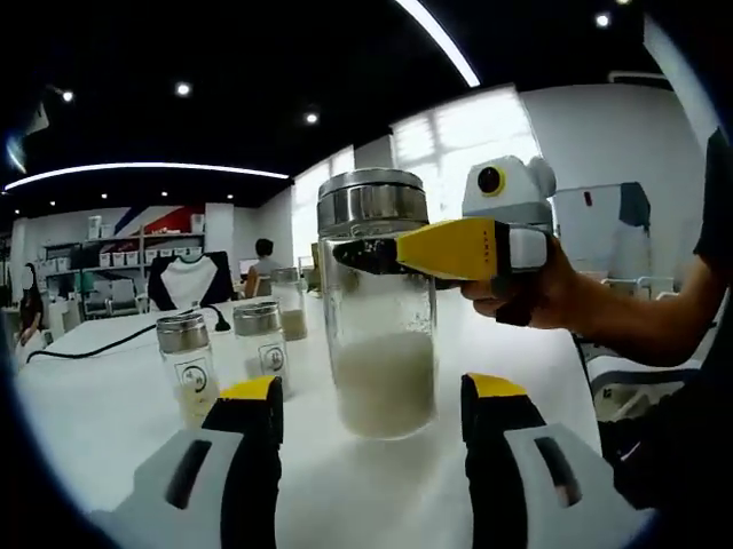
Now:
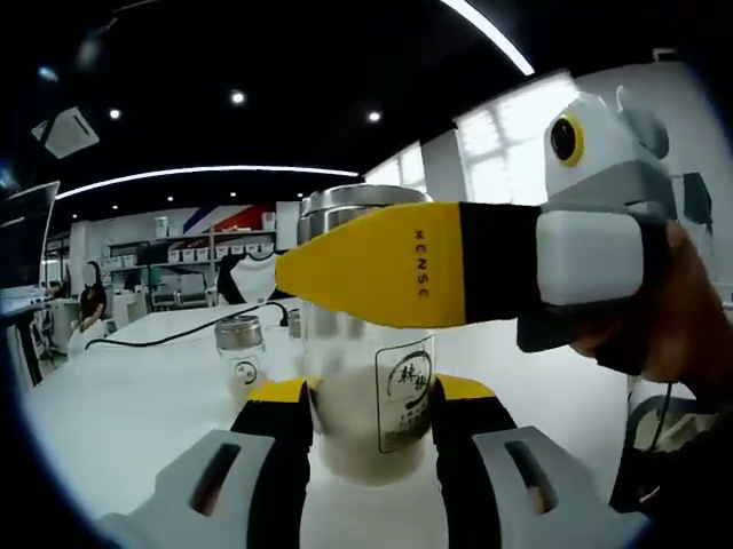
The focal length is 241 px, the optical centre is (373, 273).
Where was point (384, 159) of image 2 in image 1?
[315, 162]
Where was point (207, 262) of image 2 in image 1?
[137, 267]
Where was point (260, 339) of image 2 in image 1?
[206, 340]
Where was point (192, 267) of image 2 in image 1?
[123, 272]
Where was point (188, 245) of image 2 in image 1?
[118, 248]
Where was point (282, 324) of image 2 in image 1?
[218, 329]
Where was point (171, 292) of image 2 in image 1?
[102, 299]
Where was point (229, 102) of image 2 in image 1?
[175, 92]
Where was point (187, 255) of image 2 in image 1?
[117, 259]
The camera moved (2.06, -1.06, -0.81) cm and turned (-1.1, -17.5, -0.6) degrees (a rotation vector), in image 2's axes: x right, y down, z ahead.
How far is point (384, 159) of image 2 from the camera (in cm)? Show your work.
In image 1: (315, 162)
Lens distortion: too large to triangulate
Depth ≈ 374.9 cm
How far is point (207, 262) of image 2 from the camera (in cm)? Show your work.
In image 1: (137, 267)
Lens distortion: too large to triangulate
Depth ≈ 388.6 cm
